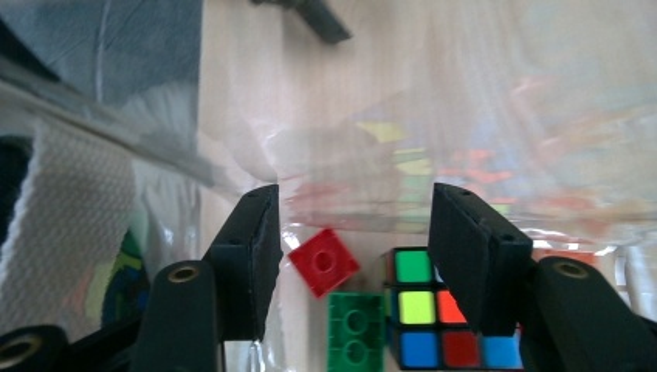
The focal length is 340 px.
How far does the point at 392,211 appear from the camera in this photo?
0.734ft

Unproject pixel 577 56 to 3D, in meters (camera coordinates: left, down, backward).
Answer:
(-0.181, -0.095, -0.242)

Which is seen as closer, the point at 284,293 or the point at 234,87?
the point at 284,293

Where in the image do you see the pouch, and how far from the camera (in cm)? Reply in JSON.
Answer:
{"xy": [504, 117], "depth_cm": 23.4}

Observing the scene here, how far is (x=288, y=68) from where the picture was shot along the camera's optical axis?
0.253 m

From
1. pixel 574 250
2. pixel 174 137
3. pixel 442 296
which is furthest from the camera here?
pixel 174 137

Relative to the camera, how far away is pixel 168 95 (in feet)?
0.843

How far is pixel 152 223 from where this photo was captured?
0.795 feet

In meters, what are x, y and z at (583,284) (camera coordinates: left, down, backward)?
(-0.048, 0.018, -0.063)

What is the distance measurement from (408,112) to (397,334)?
0.492 feet

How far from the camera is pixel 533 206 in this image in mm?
219

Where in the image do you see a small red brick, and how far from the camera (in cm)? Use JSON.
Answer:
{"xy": [324, 262], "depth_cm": 20.0}

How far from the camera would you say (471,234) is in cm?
8.1

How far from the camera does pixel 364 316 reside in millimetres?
188

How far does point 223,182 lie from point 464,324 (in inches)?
6.75

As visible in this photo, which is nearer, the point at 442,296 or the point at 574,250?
the point at 442,296

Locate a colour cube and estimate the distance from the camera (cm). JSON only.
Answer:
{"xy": [422, 318], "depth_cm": 15.5}

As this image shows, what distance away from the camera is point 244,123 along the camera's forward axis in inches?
9.64

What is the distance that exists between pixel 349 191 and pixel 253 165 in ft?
0.230

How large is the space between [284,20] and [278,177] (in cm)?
12.7

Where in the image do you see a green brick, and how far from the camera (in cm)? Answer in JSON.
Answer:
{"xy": [355, 329], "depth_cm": 18.8}
